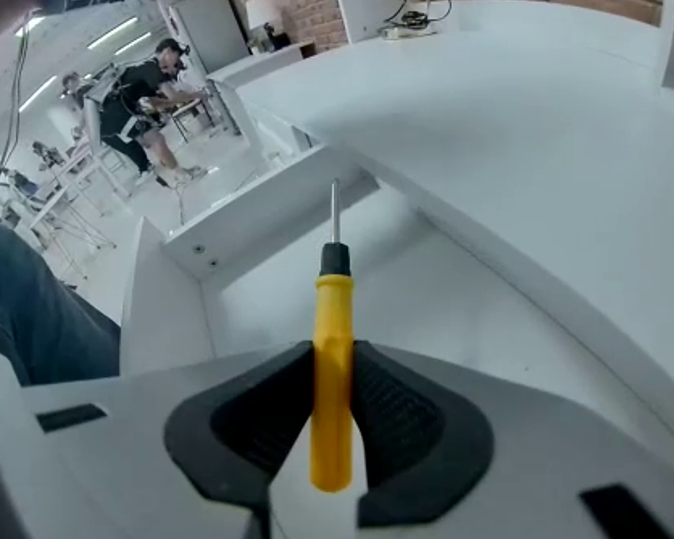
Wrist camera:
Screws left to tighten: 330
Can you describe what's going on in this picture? A black-fingered gripper holds a yellow-handled screwdriver over an open white drawer, with people and white tables in the room behind.
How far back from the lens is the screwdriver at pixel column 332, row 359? 114 mm.
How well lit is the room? It's brightly lit, with strip lights on the ceiling in the background.
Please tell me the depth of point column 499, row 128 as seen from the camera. 148 mm.
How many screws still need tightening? There are 330 screws left to tighten.
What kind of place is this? An indoor workspace with white furniture
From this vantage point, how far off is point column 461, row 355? 191 mm.
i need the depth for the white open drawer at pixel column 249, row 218 301 mm.
